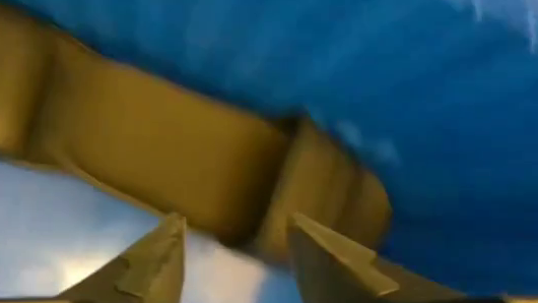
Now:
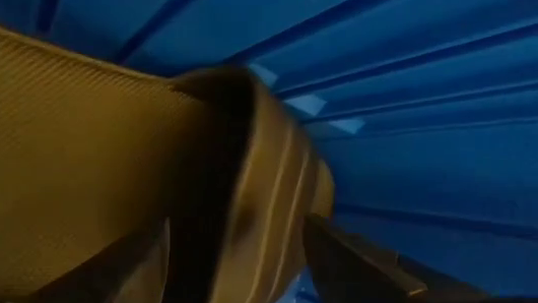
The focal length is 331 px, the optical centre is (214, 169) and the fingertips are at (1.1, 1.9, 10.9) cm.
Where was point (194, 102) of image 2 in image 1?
[278, 134]
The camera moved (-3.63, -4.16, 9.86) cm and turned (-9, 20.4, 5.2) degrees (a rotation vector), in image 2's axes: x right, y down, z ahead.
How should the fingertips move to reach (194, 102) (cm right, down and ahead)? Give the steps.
In image 1: (278, 134)
Lens distortion: small
Without the rotation = (278, 134) rotated by (9, -20.4, -5.2) degrees = (153, 79)
Parallax in x = 153 − 194 = -41 px
Pixels from centre = 153 − 214 = -61 px
Depth = (focal length × move right − pixels from centre × move ahead) / parallax = (331 × (-3.63) − (-61) × 9.86) / (-41) = (-1201.53 − (-601.46)) / (-41) = -600.07 / (-41) = 14.6 cm
Right of the camera = (x − centre x) × depth / focal length = (194 − 214) × 14.6 / 331 = -0.9 cm
Down from the camera = (y − centre y) × depth / focal length = (102 − 169) × 14.6 / 331 = -3.0 cm
Offset = (right, down, depth) − fingertips = (-0.9, -3.0, 14.6) − (1.1, 1.9, 10.9) = (-2.0, -4.9, 3.7) cm
Would closing now pinch that exact spot? no
